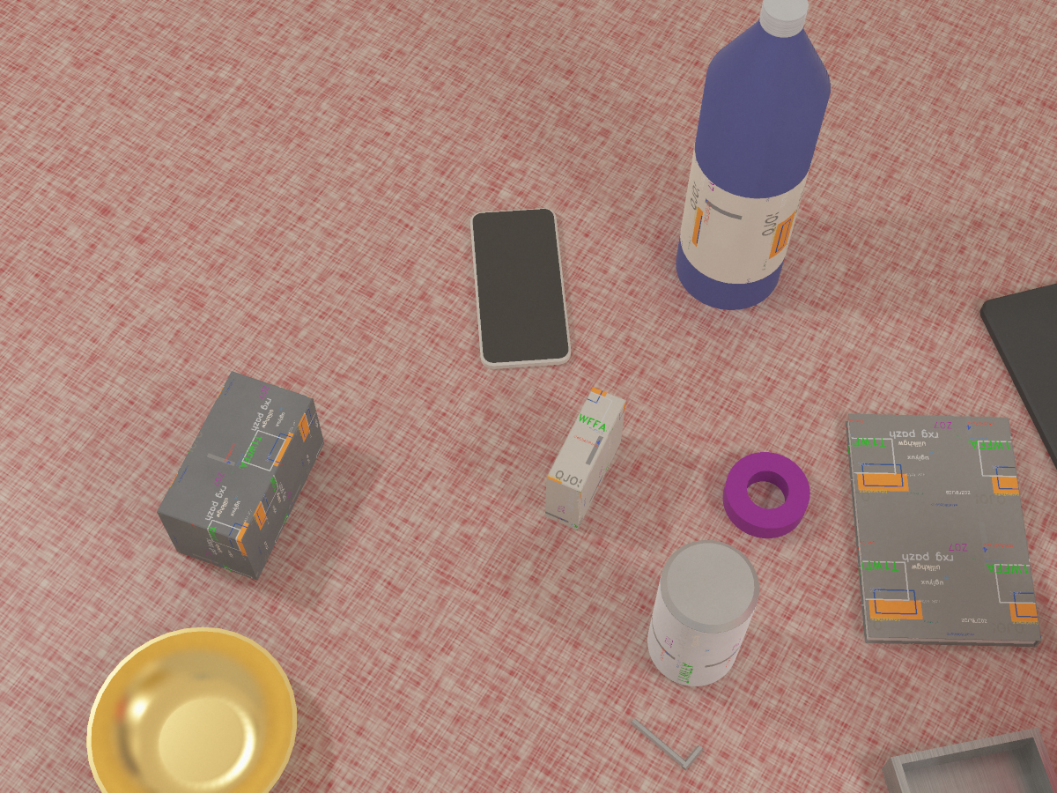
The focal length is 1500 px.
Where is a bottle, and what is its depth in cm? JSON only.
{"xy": [751, 159], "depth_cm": 106.6}
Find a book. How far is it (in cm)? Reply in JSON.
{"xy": [940, 531], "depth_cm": 113.1}
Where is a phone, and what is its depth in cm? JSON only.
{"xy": [520, 289], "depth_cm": 124.0}
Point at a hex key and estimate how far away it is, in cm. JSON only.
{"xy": [668, 749], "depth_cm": 106.0}
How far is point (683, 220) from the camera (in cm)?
120.0
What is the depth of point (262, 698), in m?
1.07
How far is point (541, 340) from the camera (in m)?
1.22
